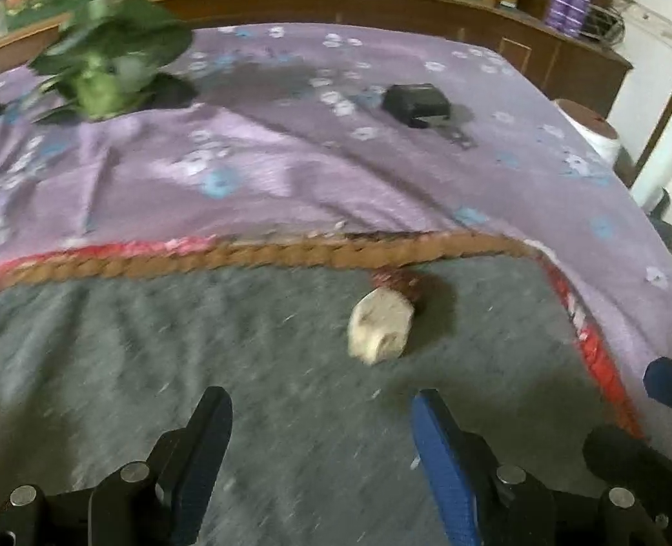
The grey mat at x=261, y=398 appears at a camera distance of 15.7 centimetres.
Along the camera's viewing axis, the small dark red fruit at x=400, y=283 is 18.6 centimetres out.
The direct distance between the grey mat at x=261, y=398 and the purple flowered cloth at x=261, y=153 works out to 15.8 centimetres.
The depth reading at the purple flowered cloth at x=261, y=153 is 24.6 centimetres.
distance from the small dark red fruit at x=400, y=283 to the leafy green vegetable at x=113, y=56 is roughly 29.4 centimetres
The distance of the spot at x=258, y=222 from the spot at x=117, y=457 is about 14.0 centimetres.
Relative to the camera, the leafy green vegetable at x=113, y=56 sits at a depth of 25.8 centimetres.
